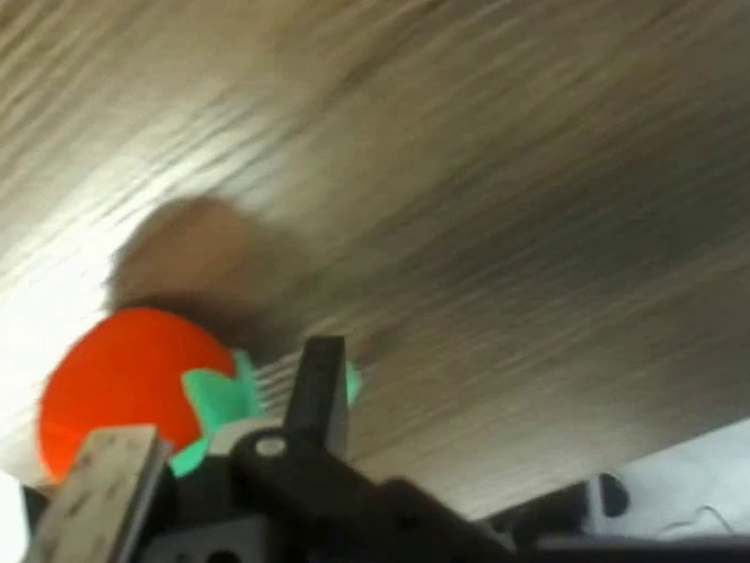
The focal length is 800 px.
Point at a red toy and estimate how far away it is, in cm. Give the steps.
Location: (114, 382)
Endpoints: (38, 401), (254, 382)
Size in pixels = √((254 − 38)² + (401 − 382)²) = 217 px
Real size ≈ 4.9 cm
Distance = focal length × real size / size in pixels = 800 × 4.9 / 217 = 18.1 cm
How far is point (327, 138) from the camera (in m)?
0.174
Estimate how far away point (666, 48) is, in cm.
15.6
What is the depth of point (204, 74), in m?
0.166
